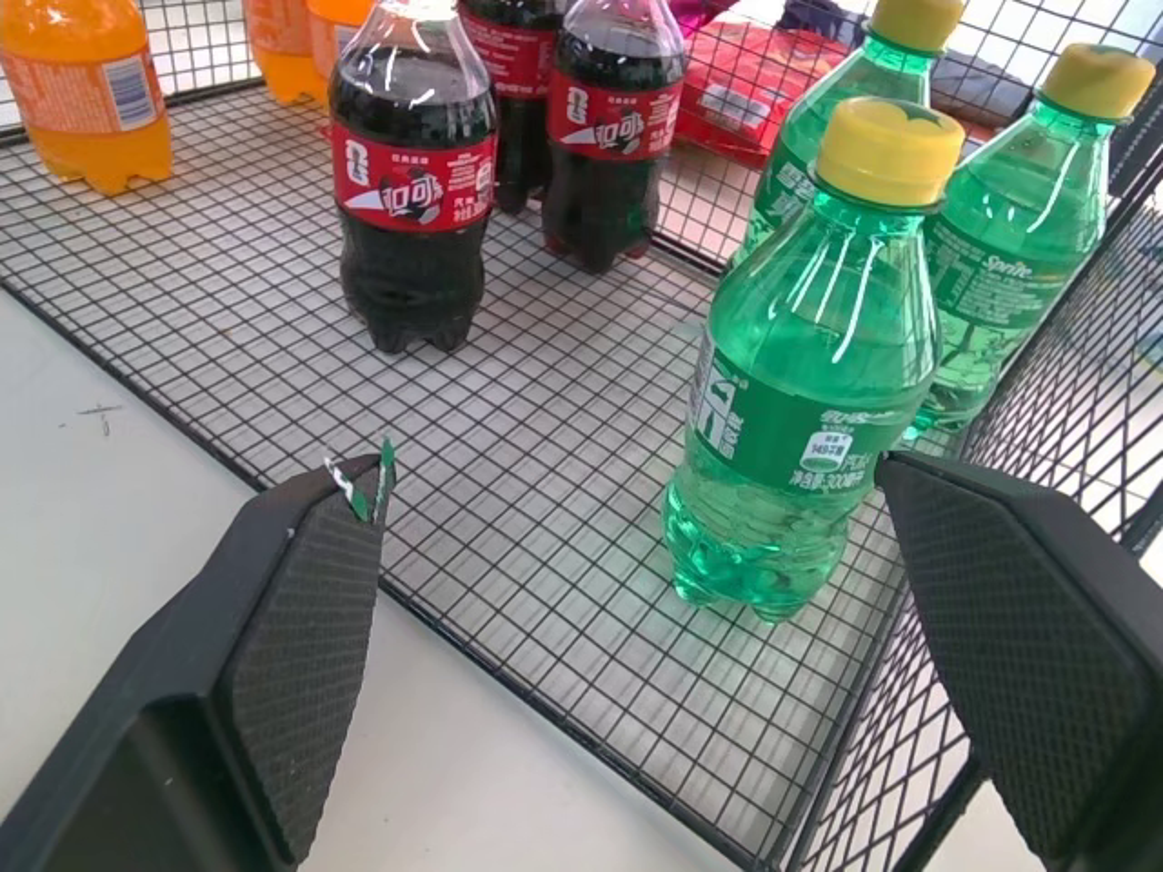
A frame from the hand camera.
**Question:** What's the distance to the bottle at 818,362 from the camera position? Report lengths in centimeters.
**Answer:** About 17.5 cm.

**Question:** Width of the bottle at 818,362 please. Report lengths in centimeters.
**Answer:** 5.7 cm

